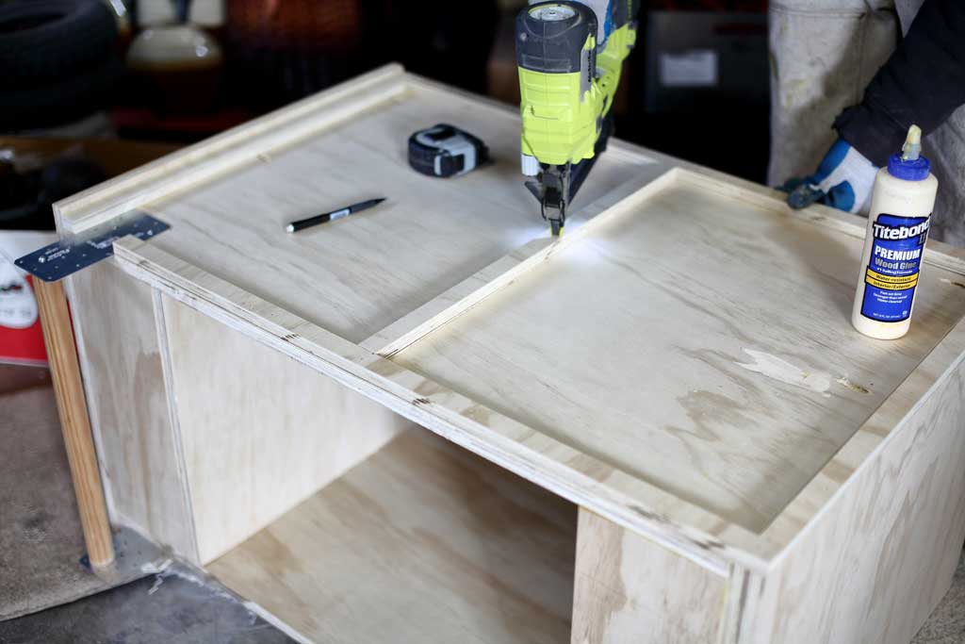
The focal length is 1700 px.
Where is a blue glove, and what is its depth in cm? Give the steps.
Position in the image: (836, 182)
Edges: (788, 197), (877, 168)
Size in the image = sqrt((877 - 788)^2 + (197 - 168)^2) = 94 px
True size ≈ 10.6 cm
Distance = focal length * true size / size in the image = 1700 * 10.6 / 94 = 191.7 cm
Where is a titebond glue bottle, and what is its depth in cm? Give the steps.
Position in the image: (895, 241)
Edges: (878, 338), (917, 125)
Size in the image = sqrt((917 - 878)^2 + (338 - 125)^2) = 217 px
True size ≈ 20.6 cm
Distance = focal length * true size / size in the image = 1700 * 20.6 / 217 = 161.4 cm
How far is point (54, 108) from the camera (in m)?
2.569
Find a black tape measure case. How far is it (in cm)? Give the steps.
Position in the image: (446, 152)
Edges: (409, 150), (488, 153)
Size in the image = sqrt((488 - 409)^2 + (153 - 150)^2) = 79 px
True size ≈ 9.1 cm
Distance = focal length * true size / size in the image = 1700 * 9.1 / 79 = 195.8 cm
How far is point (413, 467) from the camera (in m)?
2.199
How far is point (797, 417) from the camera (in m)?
1.591
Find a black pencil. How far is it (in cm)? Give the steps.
Position in the image: (332, 215)
Edges: (285, 229), (385, 199)
Size in the image = sqrt((385 - 285)^2 + (229 - 199)^2) = 104 px
True size ≈ 11.5 cm
Distance = focal length * true size / size in the image = 1700 * 11.5 / 104 = 188.0 cm
